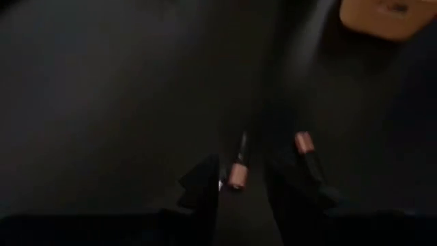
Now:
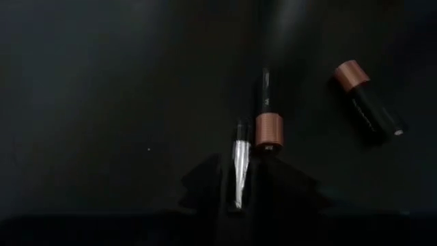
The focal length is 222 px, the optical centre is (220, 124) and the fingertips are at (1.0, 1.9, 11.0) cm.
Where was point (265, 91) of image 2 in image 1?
[241, 148]
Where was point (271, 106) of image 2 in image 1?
[243, 161]
